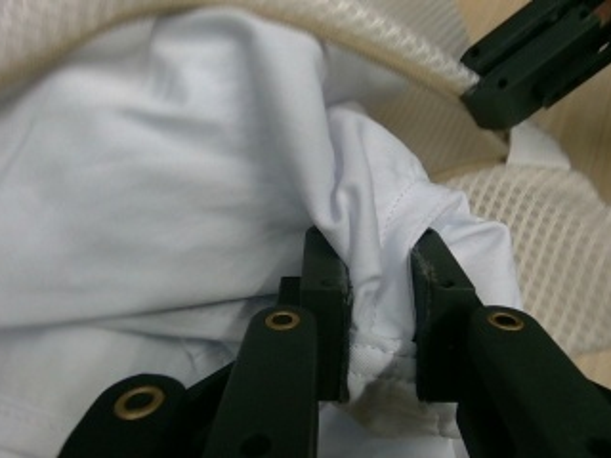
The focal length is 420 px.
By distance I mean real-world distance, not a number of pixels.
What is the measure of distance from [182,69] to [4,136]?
0.147 ft

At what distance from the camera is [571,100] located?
0.23 metres

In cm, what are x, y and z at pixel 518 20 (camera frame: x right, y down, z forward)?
(6.7, -6.6, 12.5)

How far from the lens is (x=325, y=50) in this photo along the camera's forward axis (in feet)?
0.31

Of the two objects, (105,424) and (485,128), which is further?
(485,128)

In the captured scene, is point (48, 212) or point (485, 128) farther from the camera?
point (485, 128)

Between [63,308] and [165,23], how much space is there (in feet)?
0.24

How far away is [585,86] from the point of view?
0.768 feet

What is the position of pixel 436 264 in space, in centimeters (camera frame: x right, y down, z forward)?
(2.6, 0.7, 8.0)

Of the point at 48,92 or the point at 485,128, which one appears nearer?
the point at 48,92

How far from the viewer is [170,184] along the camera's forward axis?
0.10m

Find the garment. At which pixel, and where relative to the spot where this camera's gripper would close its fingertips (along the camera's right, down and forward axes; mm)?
(121,191), offset (-61, -16, -11)

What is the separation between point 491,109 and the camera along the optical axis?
0.12 m

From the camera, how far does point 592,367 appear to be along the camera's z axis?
0.514 feet

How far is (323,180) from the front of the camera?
8.9 centimetres

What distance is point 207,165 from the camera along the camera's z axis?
3.95 inches

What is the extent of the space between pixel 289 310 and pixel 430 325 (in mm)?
26

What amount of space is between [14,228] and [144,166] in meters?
0.03
